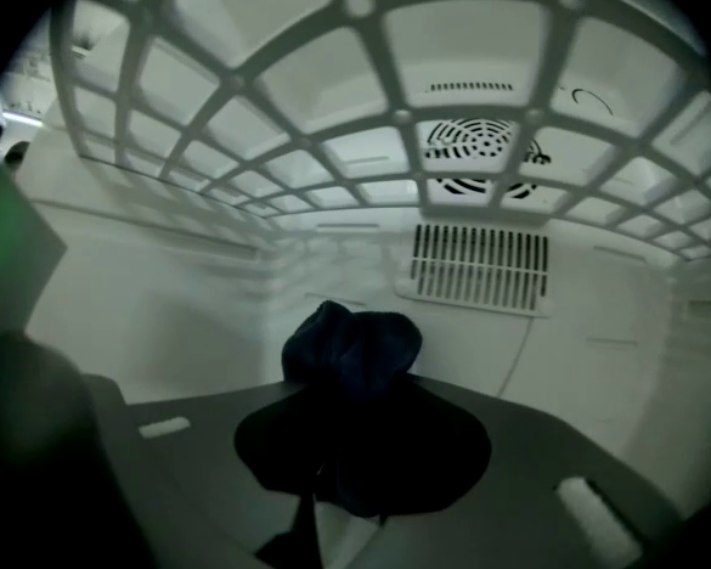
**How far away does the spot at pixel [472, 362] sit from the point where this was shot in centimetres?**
9.8 centimetres

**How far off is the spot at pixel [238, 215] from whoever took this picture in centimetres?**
13.3 centimetres

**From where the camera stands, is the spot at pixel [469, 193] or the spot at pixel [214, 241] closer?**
The spot at pixel [469, 193]

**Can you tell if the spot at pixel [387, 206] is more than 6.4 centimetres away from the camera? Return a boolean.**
True

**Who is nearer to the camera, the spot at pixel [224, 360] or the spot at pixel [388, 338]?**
The spot at pixel [388, 338]

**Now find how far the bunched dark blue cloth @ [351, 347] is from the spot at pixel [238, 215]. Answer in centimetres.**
13.6 centimetres

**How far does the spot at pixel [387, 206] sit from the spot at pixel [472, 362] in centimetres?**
11.0 centimetres

